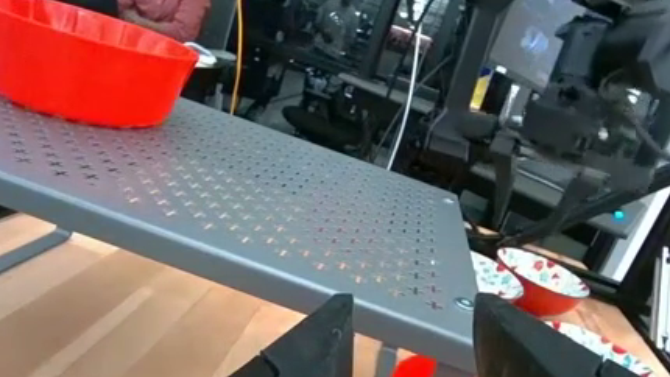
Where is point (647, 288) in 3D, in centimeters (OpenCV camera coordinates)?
(50.3, 16.1, 76.8)

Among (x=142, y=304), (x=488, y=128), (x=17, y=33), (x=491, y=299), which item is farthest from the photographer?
(x=488, y=128)

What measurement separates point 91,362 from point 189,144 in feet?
0.511

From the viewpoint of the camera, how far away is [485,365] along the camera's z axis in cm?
8.7

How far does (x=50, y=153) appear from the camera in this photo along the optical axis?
0.773 ft

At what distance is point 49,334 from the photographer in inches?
13.42

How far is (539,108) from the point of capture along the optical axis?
0.466m

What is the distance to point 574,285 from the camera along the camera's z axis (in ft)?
2.085

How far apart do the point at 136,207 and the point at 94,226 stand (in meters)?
0.018

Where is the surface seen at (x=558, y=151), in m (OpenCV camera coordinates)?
(0.214, -0.035, 0.471)

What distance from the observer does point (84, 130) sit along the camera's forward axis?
0.282 metres

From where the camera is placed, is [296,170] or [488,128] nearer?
[296,170]

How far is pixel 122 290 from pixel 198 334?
78mm

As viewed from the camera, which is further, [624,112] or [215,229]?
[624,112]

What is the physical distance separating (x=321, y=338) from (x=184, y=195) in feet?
0.565

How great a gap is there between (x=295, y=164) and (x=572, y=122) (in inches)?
10.70

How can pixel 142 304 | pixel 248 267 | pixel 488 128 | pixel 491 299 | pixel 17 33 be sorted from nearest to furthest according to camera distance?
1. pixel 491 299
2. pixel 248 267
3. pixel 17 33
4. pixel 142 304
5. pixel 488 128

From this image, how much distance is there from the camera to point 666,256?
747 mm

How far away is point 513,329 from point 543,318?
23.30 inches

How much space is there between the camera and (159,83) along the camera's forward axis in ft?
1.048

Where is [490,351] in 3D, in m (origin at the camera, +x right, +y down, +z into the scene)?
(0.027, 0.029, 0.085)

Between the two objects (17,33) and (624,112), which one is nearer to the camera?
(17,33)

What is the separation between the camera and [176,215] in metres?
0.212
